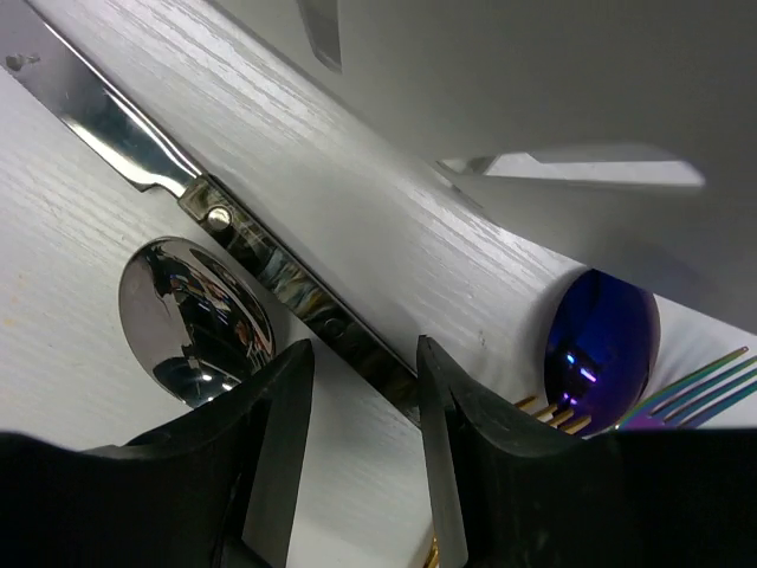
**Turned a quarter turn clockwise, would the purple-blue spoon at (602, 348) sit above the silver spoon at (195, 321) in the picture?**
no

**If I flick the silver spoon at (195, 321) sideways toward whichever left-or-right border of the image is farthest, does it go right or left?**
right

